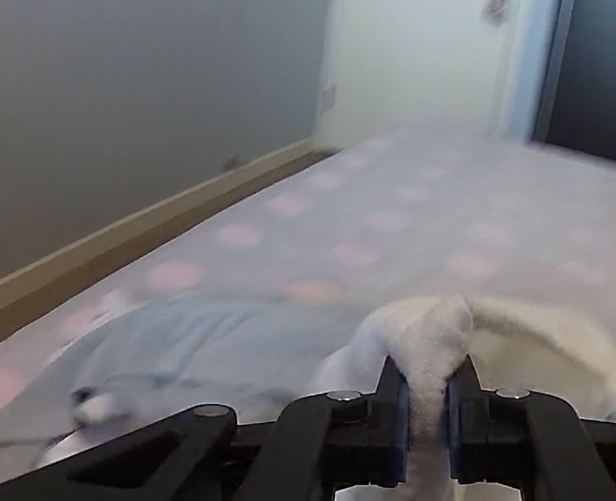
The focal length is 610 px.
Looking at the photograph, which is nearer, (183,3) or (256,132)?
(183,3)

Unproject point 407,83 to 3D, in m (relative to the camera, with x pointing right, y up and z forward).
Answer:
(0.421, 0.726, 2.554)

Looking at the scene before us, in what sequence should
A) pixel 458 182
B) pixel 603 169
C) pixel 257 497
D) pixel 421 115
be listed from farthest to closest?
pixel 421 115 → pixel 603 169 → pixel 458 182 → pixel 257 497

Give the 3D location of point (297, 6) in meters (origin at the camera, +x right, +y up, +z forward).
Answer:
(-0.068, 0.965, 2.305)

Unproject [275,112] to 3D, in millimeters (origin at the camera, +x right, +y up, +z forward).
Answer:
(-142, 549, 2418)

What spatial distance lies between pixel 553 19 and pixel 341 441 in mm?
2475

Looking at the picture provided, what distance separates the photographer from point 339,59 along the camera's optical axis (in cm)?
266.9

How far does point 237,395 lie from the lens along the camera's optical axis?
1.507 feet

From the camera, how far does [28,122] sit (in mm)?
1415

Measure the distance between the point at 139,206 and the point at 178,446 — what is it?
1886 mm

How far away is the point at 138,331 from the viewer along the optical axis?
512mm

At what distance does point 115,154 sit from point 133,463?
69.20 inches

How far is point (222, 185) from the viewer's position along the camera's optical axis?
2.266 m

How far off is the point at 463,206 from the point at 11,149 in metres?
1.094

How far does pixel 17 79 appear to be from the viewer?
133.6 cm

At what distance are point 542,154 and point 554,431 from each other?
1.517 m

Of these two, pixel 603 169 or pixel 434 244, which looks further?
pixel 603 169

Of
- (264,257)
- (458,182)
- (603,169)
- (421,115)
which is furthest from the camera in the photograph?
(421,115)

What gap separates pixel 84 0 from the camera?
142.4 centimetres

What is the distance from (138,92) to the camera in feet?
5.666

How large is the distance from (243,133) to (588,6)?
4.778 feet

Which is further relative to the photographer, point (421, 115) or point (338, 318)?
point (421, 115)

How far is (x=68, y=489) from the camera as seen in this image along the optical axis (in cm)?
7.2
